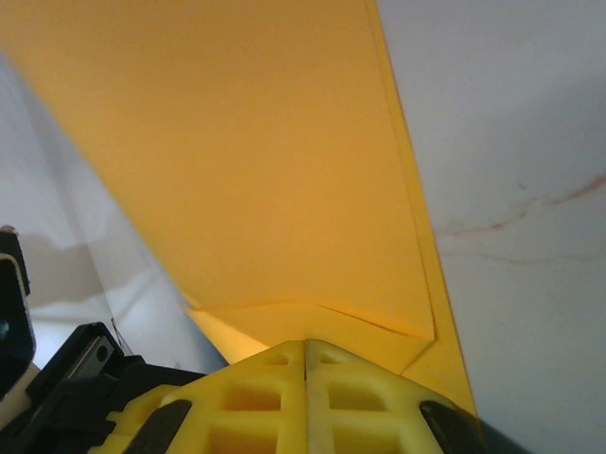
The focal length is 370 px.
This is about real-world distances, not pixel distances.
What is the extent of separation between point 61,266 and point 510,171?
697 millimetres

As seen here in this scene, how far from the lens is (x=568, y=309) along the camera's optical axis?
0.146ft

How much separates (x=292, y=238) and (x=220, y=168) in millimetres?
29

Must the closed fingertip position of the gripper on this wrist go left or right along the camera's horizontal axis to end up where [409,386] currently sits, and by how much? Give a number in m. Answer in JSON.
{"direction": "right", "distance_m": 0.019}

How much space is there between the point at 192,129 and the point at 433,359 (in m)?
0.080

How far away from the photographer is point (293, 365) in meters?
0.077

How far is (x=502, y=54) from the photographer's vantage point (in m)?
0.042

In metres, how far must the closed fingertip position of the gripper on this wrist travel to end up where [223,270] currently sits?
0.045

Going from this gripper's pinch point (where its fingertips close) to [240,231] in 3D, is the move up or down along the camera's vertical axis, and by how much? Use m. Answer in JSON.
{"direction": "up", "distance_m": 0.032}

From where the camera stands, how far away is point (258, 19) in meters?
0.068

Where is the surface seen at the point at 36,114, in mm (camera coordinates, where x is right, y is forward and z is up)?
(-410, 570, 174)

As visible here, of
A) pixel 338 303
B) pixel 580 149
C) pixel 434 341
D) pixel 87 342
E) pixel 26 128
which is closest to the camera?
pixel 580 149

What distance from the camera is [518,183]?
4.5 centimetres

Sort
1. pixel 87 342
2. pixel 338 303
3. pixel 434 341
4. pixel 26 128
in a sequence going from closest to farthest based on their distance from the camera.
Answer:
pixel 434 341 → pixel 338 303 → pixel 87 342 → pixel 26 128

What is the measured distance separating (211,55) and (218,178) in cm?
3.1

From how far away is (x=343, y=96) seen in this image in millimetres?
61

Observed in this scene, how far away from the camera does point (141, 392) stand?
0.128m

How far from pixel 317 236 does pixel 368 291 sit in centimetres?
1.6

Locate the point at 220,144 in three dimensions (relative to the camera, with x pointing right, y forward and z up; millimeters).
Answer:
(-20, 94, 21)

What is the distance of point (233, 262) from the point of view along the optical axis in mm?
116

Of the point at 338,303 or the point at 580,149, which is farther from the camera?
the point at 338,303

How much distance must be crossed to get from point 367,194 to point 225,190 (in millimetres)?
48

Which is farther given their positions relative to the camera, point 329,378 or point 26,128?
point 26,128

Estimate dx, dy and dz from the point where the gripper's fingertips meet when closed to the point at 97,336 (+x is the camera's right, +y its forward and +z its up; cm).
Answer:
(-9.1, 6.8, -1.4)

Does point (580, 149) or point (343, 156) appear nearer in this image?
point (580, 149)

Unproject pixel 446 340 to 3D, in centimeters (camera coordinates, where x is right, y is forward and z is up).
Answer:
(2.4, 6.1, -1.9)

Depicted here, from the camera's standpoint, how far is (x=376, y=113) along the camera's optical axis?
0.057 m
